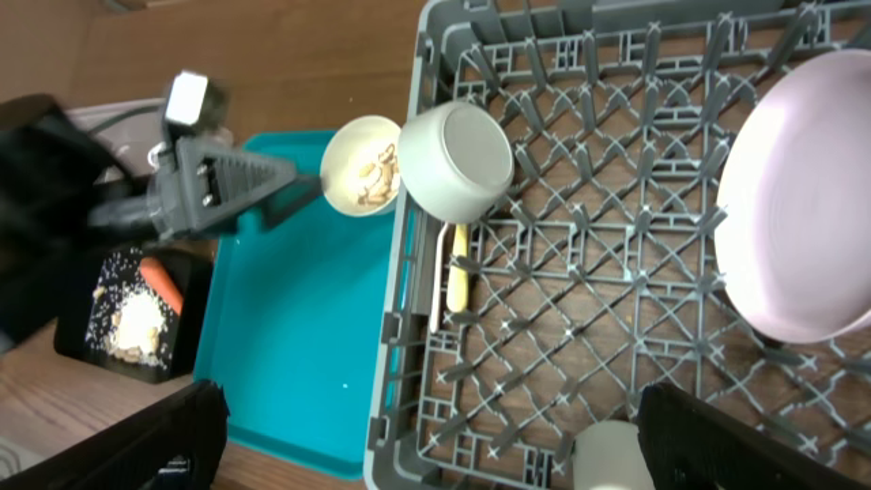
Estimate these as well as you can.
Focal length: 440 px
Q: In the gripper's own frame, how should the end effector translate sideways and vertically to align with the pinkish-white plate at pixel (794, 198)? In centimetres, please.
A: To center the pinkish-white plate at pixel (794, 198) on the tool axis, the gripper moves 25.3 centimetres to the right and 2.8 centimetres down.
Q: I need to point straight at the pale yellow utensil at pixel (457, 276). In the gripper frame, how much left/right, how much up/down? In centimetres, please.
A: It's 2.4 centimetres to the right and 14.7 centimetres down in the gripper's frame.
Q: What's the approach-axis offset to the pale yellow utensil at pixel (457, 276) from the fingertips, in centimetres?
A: Roughly 32.4 centimetres.
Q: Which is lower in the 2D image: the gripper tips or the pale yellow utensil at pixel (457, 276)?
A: In the 2D image, the gripper tips appear lower than the pale yellow utensil at pixel (457, 276).
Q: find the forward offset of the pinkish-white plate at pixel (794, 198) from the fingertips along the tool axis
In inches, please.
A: 8.8 inches from the fingertips.
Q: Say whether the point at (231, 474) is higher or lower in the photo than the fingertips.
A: In the photo, the point at (231, 474) appears lower than the fingertips.
